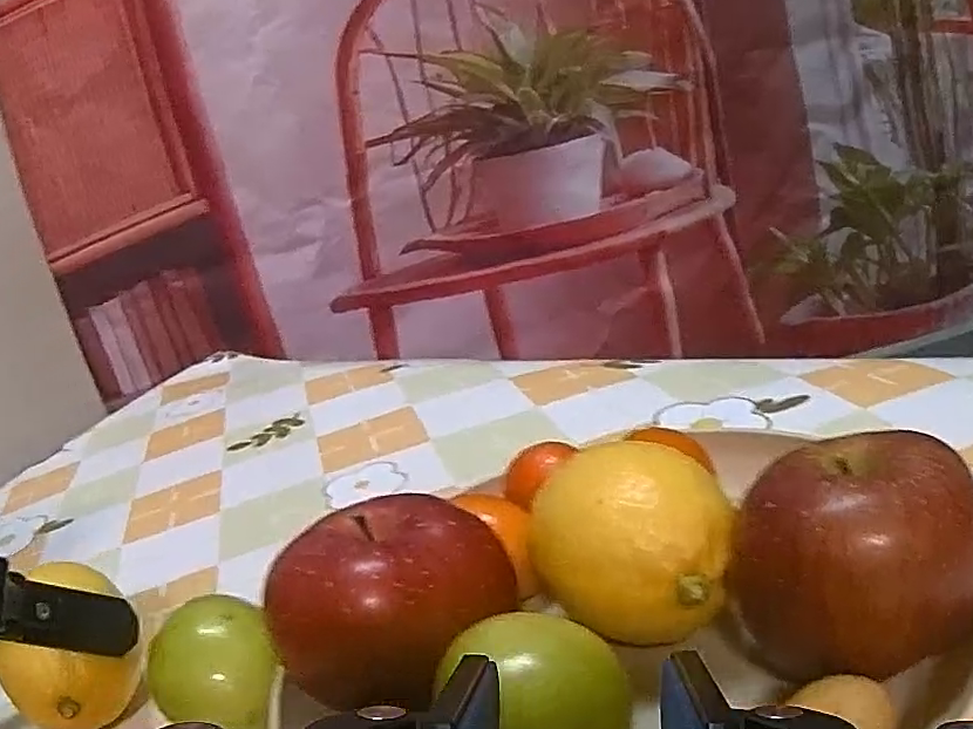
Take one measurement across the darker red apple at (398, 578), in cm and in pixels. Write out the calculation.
Real size ≈ 6.4 cm
Edges: (300, 686), (462, 510)
Size in pixels = √((462 - 300)² + (686 - 510)²) = 239 px
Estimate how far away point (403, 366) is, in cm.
53.6
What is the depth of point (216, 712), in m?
0.225
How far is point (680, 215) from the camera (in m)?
0.950
